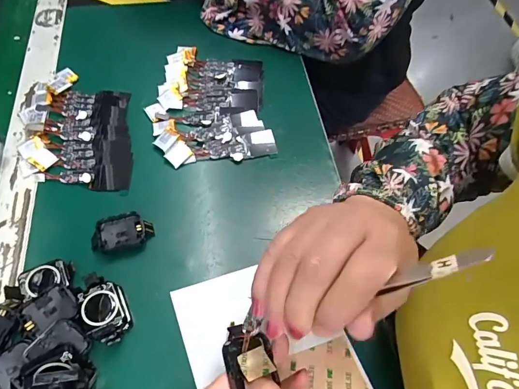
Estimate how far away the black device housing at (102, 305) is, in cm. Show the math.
Edge pixels: (101, 276), (101, 342)
Real size ~ 5.3 cm
Size in the image = 342 - 276 = 66 px
Focal length ~ 360 px
Distance = focal length * real size / size in the image = 360 * 5.3 / 66 = 28.9 cm
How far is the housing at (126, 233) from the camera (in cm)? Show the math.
Edge pixels: (91, 240), (154, 227)
Real size ~ 5.8 cm
Size in the image = sqrt((154 - 91)**2 + (240 - 227)**2) = 64 px
Distance = focal length * real size / size in the image = 360 * 5.8 / 64 = 32.6 cm
